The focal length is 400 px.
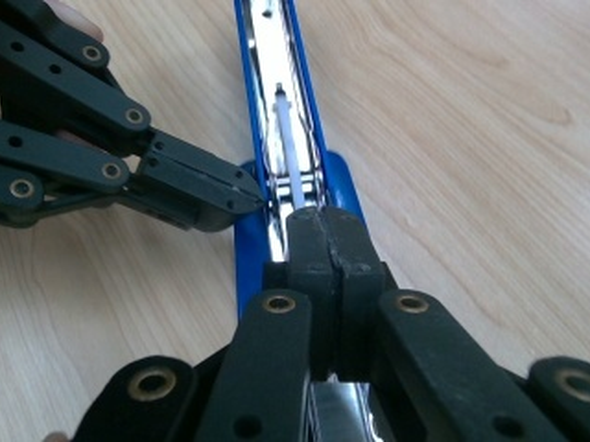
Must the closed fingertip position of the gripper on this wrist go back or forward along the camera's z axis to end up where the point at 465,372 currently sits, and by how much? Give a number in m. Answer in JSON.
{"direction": "back", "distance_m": 0.058}

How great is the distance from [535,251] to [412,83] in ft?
0.312

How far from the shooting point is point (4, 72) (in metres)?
0.107

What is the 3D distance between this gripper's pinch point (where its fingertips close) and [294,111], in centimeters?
6.1

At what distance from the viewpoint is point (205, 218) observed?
0.436 ft

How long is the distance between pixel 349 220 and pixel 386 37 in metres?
0.156

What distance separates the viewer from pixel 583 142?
181 mm

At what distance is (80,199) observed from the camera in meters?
0.111

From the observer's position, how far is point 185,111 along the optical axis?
19.2cm

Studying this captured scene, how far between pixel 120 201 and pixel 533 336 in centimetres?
15.1

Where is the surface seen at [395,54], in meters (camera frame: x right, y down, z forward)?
(0.051, -0.085, 0.204)

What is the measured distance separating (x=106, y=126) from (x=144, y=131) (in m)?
0.011

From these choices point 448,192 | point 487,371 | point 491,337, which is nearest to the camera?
point 487,371

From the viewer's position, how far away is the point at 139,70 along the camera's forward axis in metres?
0.203

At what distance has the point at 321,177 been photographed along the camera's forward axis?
140mm

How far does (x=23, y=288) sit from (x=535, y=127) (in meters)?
0.232

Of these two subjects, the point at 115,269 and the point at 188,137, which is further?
the point at 188,137

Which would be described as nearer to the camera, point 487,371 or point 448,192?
point 487,371

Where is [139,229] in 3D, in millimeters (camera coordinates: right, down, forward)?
(-66, 3, 167)

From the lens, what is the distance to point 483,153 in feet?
0.589

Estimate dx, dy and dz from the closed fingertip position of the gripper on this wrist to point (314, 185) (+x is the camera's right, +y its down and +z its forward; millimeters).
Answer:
(0, -19, 27)

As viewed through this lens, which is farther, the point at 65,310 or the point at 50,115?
the point at 65,310

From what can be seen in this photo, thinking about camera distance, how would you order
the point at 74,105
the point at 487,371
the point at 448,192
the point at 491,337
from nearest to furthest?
1. the point at 487,371
2. the point at 74,105
3. the point at 491,337
4. the point at 448,192

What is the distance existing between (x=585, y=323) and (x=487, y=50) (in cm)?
13.7

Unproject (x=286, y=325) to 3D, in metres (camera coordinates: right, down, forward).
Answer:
(-0.001, 0.017, 0.064)

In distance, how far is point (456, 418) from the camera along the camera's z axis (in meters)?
0.047

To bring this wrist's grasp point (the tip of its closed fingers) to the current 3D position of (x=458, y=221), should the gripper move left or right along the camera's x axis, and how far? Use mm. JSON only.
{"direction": "right", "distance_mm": 60}
